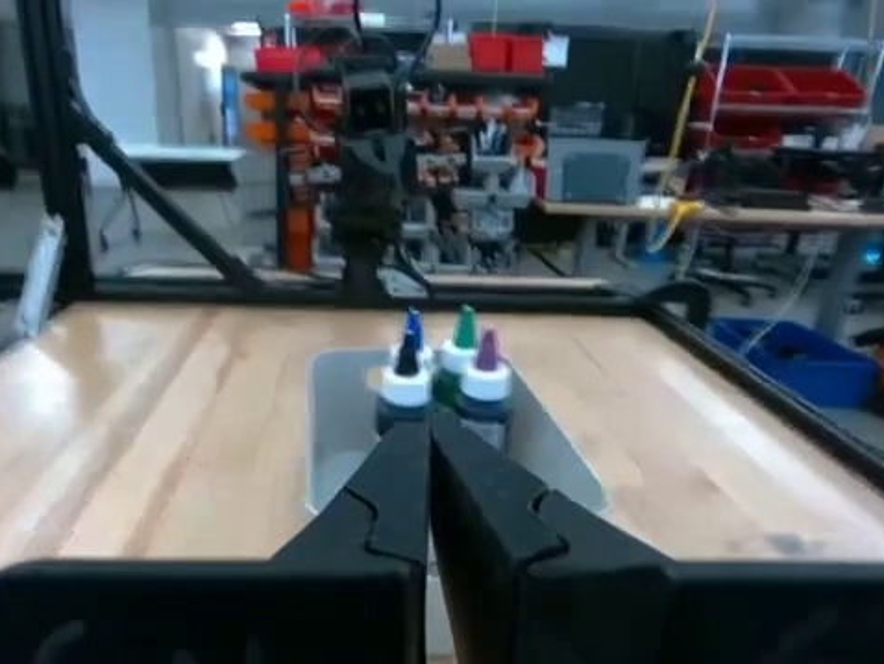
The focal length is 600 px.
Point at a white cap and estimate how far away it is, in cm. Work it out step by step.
Position in the image: (485, 385)
Edge pixels: (463, 381), (511, 381)
Apparent size = 511 - 463 = 48 px
Real size: about 2.8 cm
Depth = focal length * real size / apparent size = 600 * 2.8 / 48 = 35.0 cm
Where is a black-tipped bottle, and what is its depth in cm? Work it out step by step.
Position in the image: (404, 398)
Edge pixels: (381, 382), (429, 382)
Apparent size = 429 - 381 = 48 px
Real size: about 2.8 cm
Depth = focal length * real size / apparent size = 600 * 2.8 / 48 = 35.0 cm
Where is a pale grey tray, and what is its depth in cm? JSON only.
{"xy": [341, 435], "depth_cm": 41.8}
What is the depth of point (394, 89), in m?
0.552
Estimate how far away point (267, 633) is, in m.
0.036
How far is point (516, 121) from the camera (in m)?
2.208
